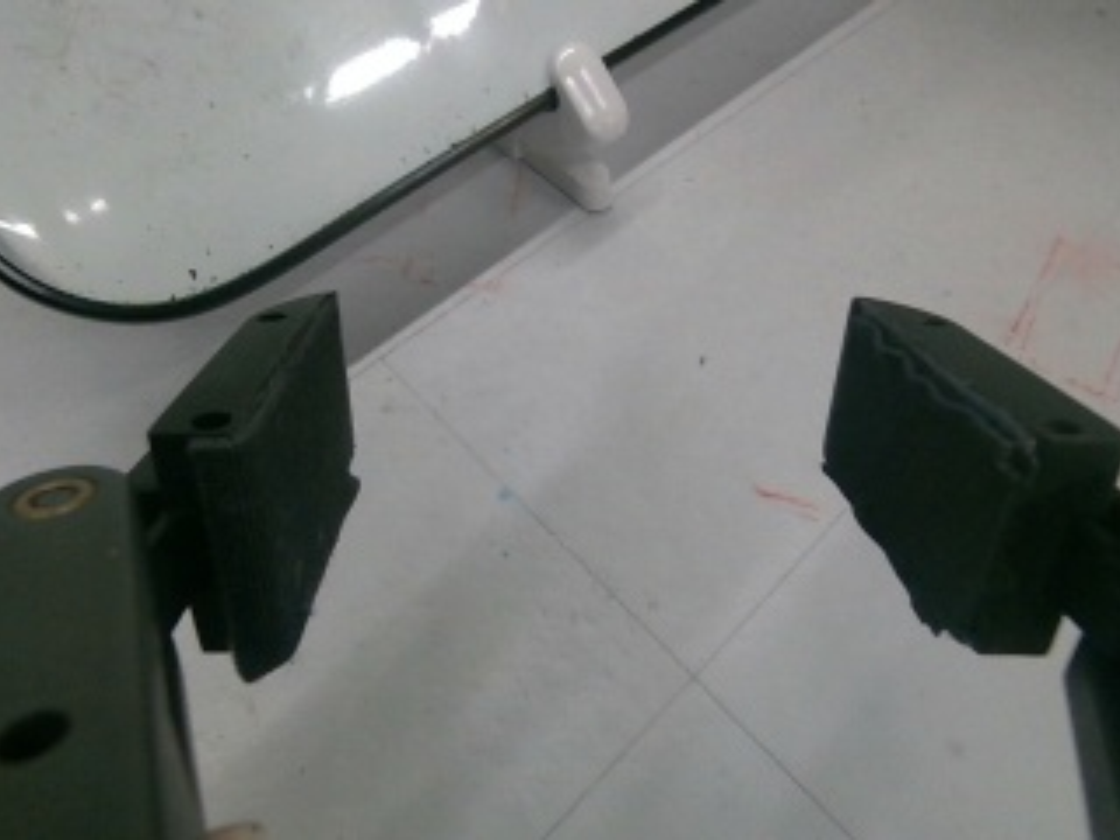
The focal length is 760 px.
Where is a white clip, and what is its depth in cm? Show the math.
Position in the image: (558, 145)
Edges: (557, 183), (609, 75)
Size in pixels = sqrt((609 - 557)^2 + (183 - 75)^2) = 120 px
Actual size ≈ 3.0 cm
Distance from the camera = focal length * actual size / size in pixels = 760 * 3.0 / 120 = 19.0 cm
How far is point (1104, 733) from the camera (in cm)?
6.7
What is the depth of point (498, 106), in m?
0.162
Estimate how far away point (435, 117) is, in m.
0.155
